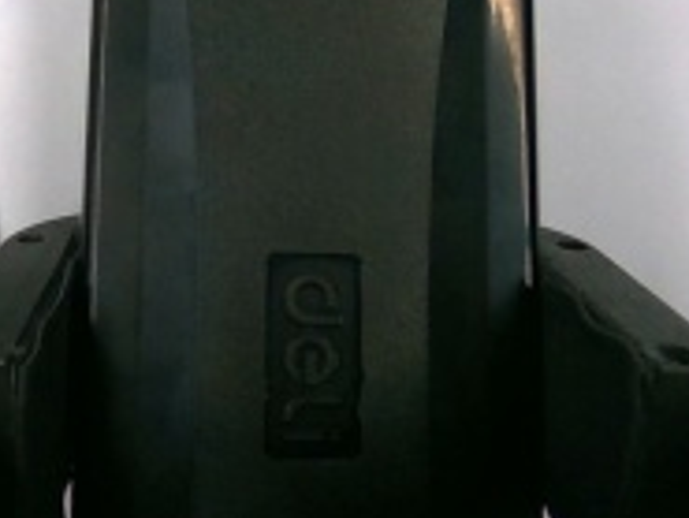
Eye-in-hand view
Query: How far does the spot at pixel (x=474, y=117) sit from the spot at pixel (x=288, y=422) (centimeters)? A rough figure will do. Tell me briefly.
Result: 3 cm
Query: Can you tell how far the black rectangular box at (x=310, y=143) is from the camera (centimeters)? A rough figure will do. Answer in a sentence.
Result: The depth is 8 cm.
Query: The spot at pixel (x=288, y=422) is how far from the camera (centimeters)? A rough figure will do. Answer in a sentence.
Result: The camera is 7 cm from the spot at pixel (x=288, y=422).
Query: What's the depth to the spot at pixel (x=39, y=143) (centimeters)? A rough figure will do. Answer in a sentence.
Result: The spot at pixel (x=39, y=143) sits about 11 cm away.
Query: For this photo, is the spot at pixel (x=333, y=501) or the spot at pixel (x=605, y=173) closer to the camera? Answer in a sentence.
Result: That's the spot at pixel (x=333, y=501).
